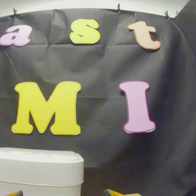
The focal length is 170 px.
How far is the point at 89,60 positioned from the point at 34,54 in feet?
1.094

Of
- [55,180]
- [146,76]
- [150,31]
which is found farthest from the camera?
[150,31]

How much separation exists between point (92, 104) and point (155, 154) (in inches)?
17.27

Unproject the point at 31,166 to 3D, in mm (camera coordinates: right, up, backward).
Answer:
(-100, -119, -221)

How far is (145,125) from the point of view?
0.799 m

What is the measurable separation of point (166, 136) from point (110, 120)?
0.312 metres

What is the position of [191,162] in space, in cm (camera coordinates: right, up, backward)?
(54.2, -37.0, -74.9)

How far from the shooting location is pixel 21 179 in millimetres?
211

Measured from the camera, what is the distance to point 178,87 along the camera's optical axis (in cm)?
88.1

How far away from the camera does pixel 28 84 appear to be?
2.781ft

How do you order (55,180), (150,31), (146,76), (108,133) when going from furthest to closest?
(150,31), (146,76), (108,133), (55,180)

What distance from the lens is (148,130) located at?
2.604ft

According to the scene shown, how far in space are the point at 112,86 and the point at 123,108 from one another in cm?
15.3

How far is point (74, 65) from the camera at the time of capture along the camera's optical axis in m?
0.921

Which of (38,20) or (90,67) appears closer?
(90,67)

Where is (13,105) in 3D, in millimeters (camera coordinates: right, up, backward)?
(-450, -34, -803)

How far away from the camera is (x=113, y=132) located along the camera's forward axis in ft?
2.578

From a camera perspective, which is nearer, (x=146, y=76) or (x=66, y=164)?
(x=66, y=164)

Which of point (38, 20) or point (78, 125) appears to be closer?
point (78, 125)

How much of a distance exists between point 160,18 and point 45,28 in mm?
851

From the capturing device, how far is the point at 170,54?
0.935 meters

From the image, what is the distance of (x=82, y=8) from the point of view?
43.42 inches

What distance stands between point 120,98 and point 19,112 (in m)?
0.528
